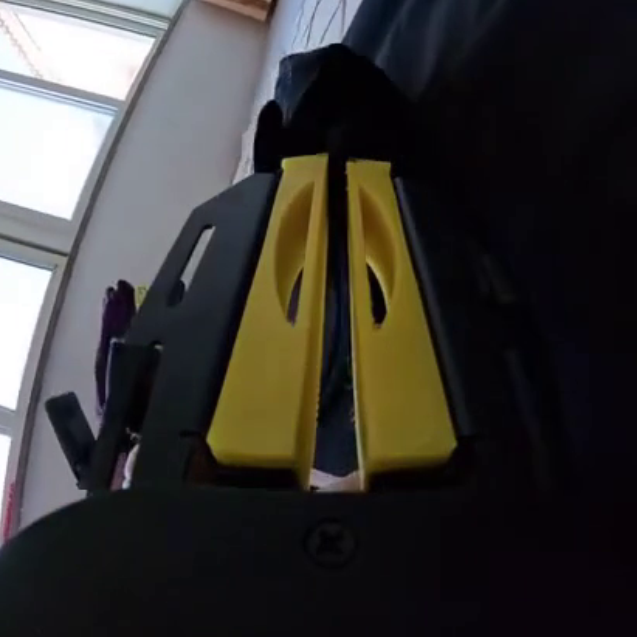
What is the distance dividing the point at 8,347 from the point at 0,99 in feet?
4.576

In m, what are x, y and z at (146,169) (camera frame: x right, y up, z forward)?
(-0.860, 0.694, 1.943)

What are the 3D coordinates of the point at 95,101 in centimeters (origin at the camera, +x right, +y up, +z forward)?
(-126.3, 112.4, 199.7)

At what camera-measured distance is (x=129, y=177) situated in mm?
1923

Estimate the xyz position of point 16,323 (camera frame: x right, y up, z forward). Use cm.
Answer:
(-144.2, -9.1, 181.6)

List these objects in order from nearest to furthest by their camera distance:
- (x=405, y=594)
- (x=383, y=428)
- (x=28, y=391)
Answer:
(x=405, y=594)
(x=383, y=428)
(x=28, y=391)

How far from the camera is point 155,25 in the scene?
214.7cm

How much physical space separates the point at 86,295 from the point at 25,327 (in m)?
0.384

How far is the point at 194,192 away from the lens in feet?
6.463

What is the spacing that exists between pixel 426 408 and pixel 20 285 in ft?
7.549

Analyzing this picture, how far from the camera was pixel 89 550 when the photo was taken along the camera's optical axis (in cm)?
5.1

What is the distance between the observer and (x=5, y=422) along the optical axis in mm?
1723

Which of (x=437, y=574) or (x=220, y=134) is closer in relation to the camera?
(x=437, y=574)

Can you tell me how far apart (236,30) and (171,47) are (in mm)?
404

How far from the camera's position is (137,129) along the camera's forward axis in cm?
195.4

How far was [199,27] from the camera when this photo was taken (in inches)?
81.97

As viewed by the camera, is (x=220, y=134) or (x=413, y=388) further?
(x=220, y=134)

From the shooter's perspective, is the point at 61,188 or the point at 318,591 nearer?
the point at 318,591

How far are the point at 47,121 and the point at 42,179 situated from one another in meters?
0.366

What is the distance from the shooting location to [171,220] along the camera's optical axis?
1934 mm

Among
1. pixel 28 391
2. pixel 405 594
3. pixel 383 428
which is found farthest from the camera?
pixel 28 391

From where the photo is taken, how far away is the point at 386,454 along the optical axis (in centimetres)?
6.6

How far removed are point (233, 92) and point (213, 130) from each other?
26.8cm
